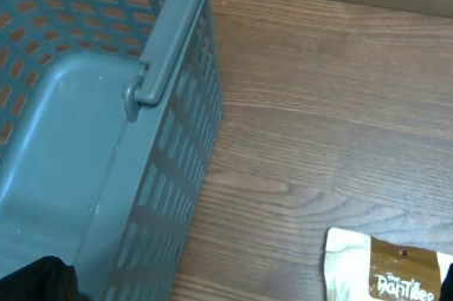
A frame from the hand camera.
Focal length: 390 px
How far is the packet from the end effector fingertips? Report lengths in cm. about 31 centimetres
